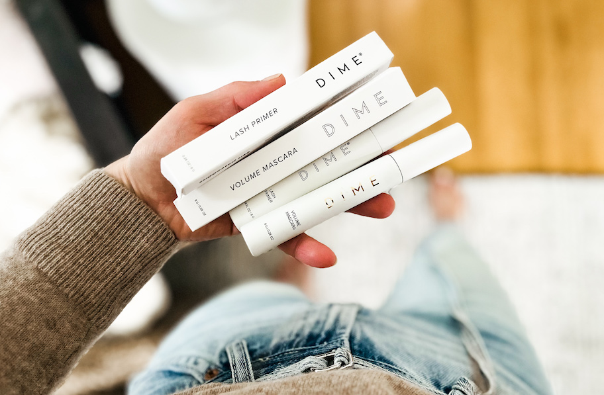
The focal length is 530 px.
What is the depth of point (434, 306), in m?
0.377
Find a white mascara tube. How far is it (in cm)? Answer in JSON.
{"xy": [354, 188], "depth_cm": 26.7}
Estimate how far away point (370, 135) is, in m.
0.269
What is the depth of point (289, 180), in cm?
27.3
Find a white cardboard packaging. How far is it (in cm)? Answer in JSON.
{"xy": [297, 149], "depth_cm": 26.5}
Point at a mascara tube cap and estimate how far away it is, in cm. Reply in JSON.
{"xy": [411, 118], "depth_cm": 26.6}
